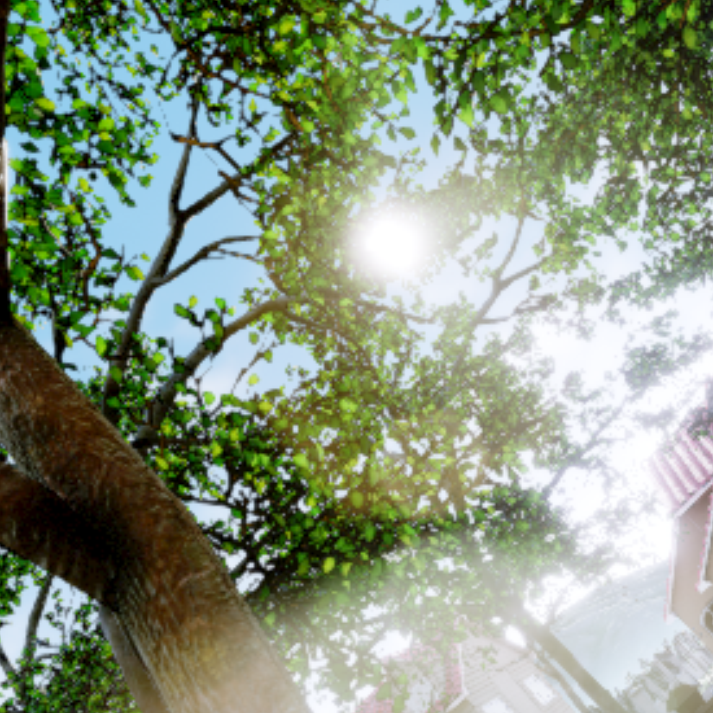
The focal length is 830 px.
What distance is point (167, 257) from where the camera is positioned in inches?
501

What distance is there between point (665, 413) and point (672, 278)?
468 centimetres

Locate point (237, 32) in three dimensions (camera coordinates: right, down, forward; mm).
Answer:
(-820, -2247, 6758)

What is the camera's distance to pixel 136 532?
10.7ft

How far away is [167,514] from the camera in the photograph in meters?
3.37

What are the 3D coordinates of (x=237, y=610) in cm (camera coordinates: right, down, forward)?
(-46, 99, 314)

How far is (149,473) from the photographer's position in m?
3.55

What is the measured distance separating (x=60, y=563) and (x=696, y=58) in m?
10.5

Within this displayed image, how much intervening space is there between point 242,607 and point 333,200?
4962mm

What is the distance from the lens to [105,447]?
354 centimetres

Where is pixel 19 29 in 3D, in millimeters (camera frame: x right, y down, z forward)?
(-2282, -2143, 6596)

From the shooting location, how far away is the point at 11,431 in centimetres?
366

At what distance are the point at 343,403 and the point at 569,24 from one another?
3219 mm

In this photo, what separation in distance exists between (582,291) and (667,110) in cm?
1216

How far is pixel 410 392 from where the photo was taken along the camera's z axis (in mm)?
25978

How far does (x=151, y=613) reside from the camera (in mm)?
3090

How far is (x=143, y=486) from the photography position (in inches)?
135
